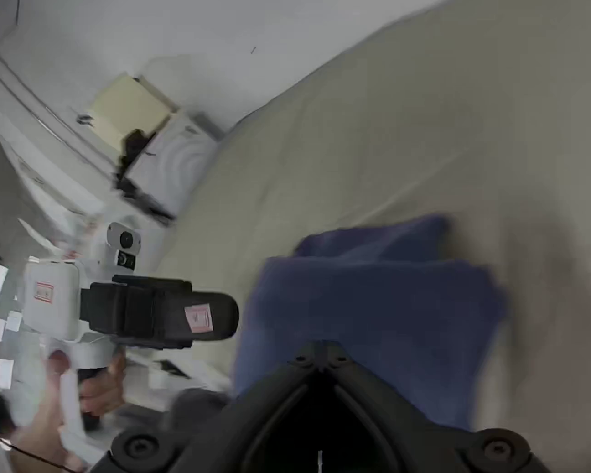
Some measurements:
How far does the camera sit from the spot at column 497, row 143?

~0.166 metres

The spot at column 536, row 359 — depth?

~0.091 metres

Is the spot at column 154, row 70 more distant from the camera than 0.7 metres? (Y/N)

Y

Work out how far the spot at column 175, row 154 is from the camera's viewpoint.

~1.250 metres

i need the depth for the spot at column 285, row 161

~0.542 metres

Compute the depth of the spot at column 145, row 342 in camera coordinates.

~0.154 metres

